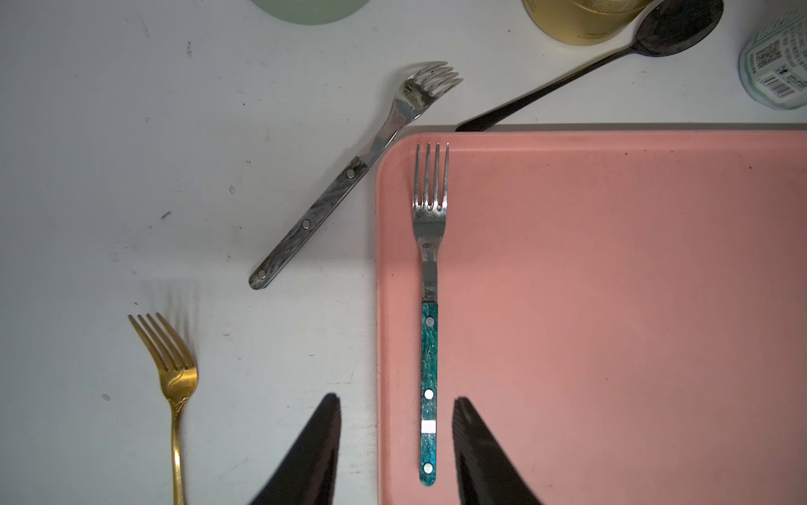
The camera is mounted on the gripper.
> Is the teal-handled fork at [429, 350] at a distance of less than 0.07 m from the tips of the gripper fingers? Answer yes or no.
no
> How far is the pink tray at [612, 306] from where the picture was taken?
0.207 m
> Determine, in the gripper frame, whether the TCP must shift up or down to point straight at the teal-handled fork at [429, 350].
down
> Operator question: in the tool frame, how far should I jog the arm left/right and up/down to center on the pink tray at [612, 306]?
right 0.157 m / down 0.042 m
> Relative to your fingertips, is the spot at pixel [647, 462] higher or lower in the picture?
lower
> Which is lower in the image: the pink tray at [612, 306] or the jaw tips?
the jaw tips
